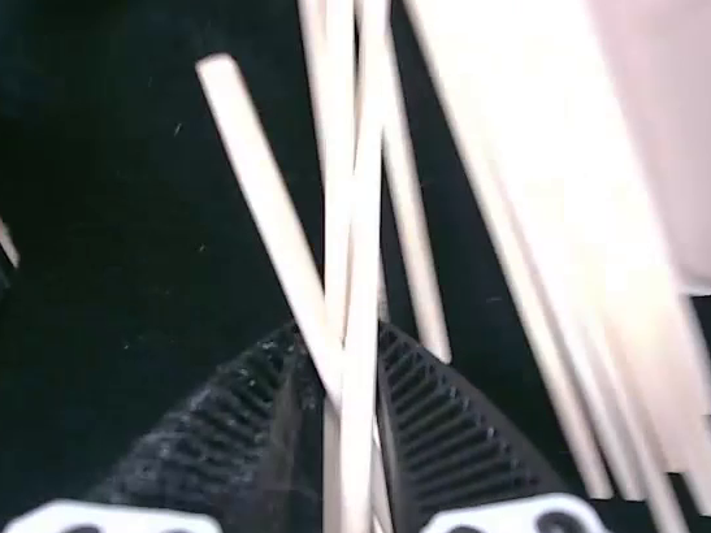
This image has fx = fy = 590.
The z-distance from the camera to the surface at <89, 440> is 17.1cm.
The camera is separated from the surface at <439, 334> by 16.7cm.
Measured from the camera, the surface at <495, 152> is 15.8cm away.
The segment joining the surface at <439, 334> and the surface at <155, 107> has a length of 9.9cm.
